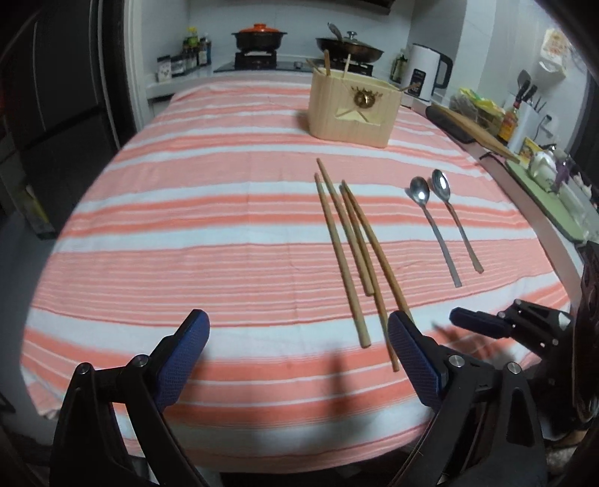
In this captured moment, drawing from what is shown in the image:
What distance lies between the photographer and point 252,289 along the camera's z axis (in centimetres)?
19.1

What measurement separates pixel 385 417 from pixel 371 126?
43.3 centimetres

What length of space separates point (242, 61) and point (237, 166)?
2.685ft

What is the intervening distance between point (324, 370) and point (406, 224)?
0.20m

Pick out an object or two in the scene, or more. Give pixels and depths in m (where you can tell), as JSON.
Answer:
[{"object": "white kettle", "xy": [425, 75], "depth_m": 0.609}, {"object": "beige utensil holder", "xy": [354, 106], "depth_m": 0.343}, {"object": "wok", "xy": [350, 43]}, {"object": "cutting board", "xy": [476, 127], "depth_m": 0.527}, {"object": "orange-lidded pot", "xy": [258, 36]}]

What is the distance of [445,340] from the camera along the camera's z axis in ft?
0.56

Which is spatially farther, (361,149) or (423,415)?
(361,149)

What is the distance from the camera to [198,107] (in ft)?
1.61

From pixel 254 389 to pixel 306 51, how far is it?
57.85 inches

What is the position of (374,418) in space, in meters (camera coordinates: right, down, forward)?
(0.056, 0.124, 0.127)

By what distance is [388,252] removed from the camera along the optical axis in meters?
0.23

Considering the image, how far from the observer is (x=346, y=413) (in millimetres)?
131

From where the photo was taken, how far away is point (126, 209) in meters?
0.24

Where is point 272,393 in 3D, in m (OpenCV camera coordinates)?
(-0.017, 0.101, 0.138)

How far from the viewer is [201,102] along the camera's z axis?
0.52 metres

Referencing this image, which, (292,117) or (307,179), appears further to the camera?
(292,117)

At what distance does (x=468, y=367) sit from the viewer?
0.06 m

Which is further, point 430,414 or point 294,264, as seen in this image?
point 294,264
